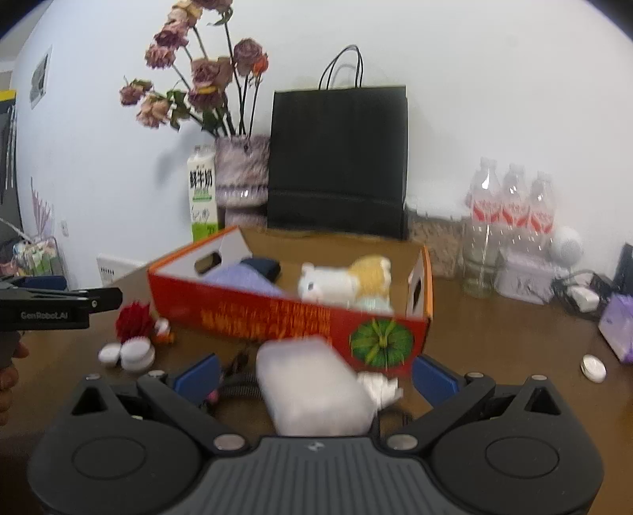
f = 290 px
How far away from the viewer does the spot at pixel (429, 167) sit? (in cm) Digits only.
Answer: 51.7
Of the two, the spot at pixel (397, 283) and the spot at pixel (510, 369), which one is farther back?
Answer: spot at pixel (397, 283)
Which is farther away in this picture, the spot at pixel (330, 385) or the spot at pixel (311, 259)?
Answer: spot at pixel (311, 259)
Measure the straight-line distance from the spot at pixel (510, 369) to the spot at pixel (429, 167). (in cm) Digits only.
Answer: 41.1
The spot at pixel (158, 304) — depth? (in cm) Digits only.
Answer: 33.7
Camera-to-spot at pixel (505, 356) range? (in cm) Digits only.
Answer: 28.8
distance the spot at pixel (158, 304) and the spot at pixel (397, 283)
(in cm) Digits only.
Answer: 35.3
